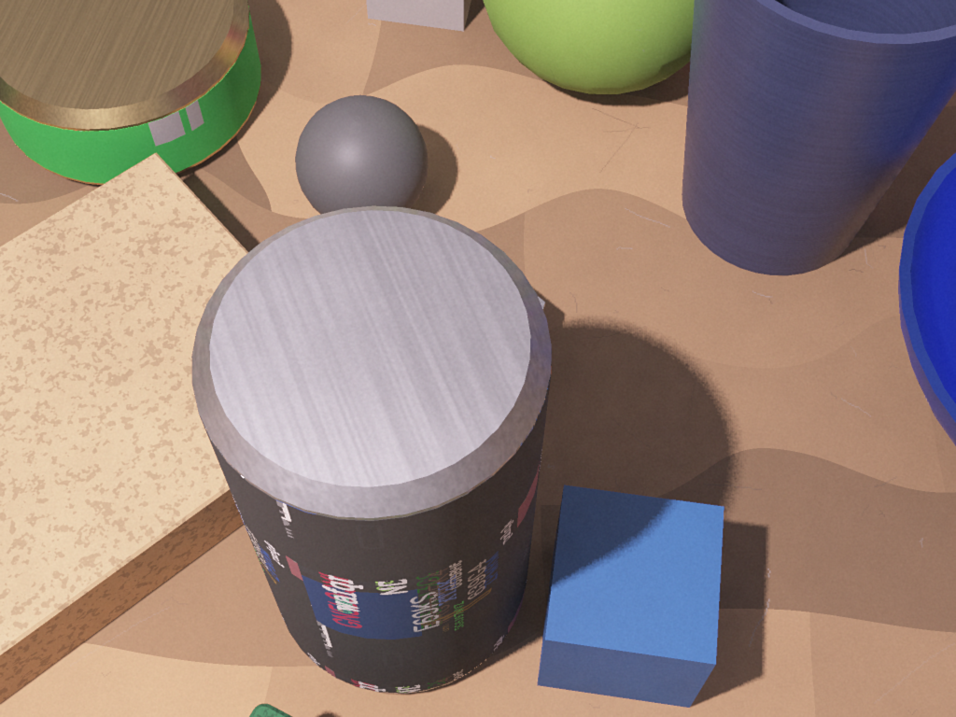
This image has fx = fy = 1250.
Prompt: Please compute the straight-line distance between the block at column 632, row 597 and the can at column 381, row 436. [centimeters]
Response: approx. 9.9 centimetres

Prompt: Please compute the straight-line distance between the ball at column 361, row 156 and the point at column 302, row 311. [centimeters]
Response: approx. 13.6 centimetres

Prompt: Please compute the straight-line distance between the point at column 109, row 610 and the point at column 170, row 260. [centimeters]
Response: approx. 9.8 centimetres

